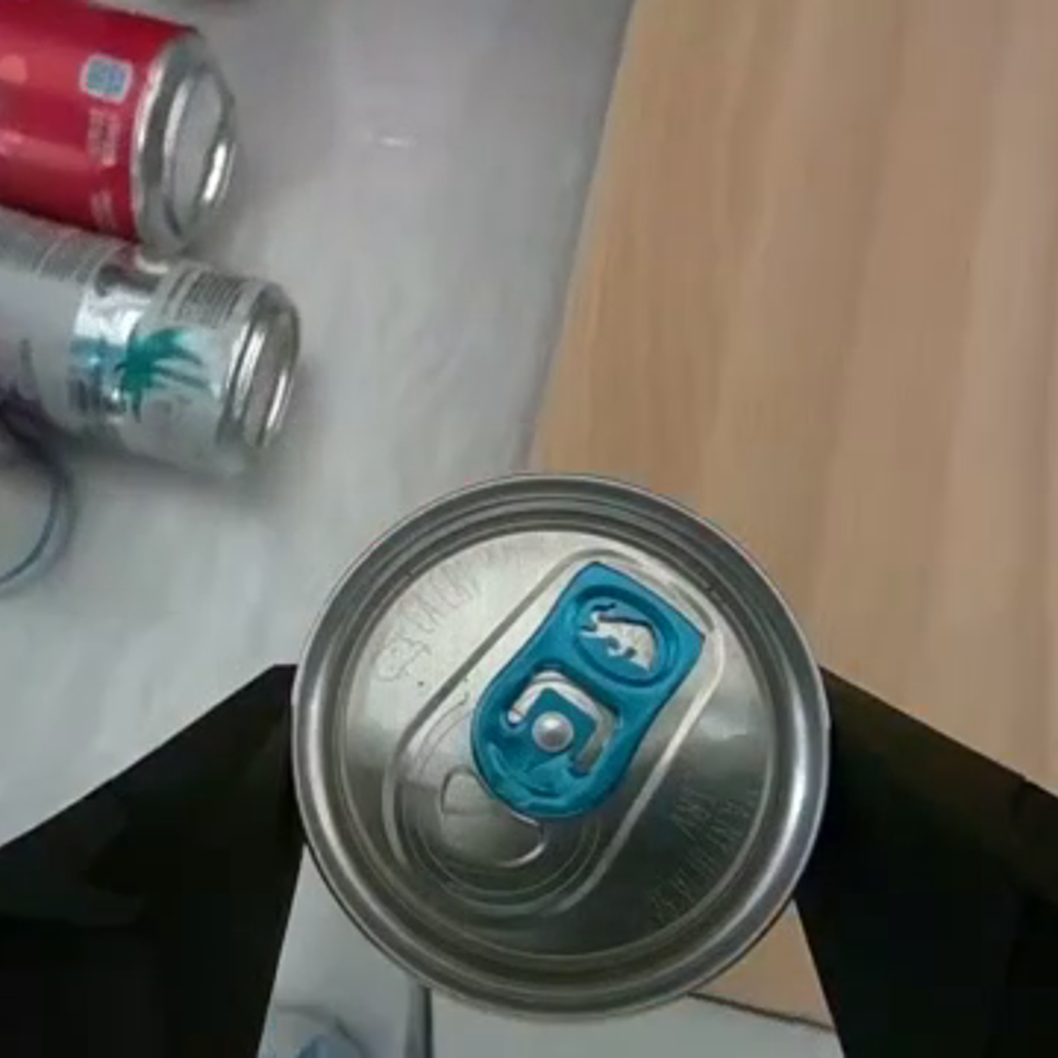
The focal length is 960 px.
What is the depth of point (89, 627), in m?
0.291
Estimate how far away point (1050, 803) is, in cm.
7.1
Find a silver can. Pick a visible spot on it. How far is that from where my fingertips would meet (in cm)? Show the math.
Where the fingertips would meet: pixel (513, 705), depth ≈ 11.0 cm
Silver can: pixel (565, 706), depth ≈ 9.0 cm
Forward = object depth - fingertip depth = 9.0 - 11.0 = -2.0 cm
Right of the fingertips ≈ 0.3 cm
Down from the fingertips ≈ -0.3 cm
Distance = sqrt(forward^2 + right^2 + down^2) = sqrt((-2.0)^2 + 0.3^2 + (-0.3)^2) = 2.0 cm
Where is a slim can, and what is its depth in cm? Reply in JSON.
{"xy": [36, 104], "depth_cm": 25.6}
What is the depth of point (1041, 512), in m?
0.257
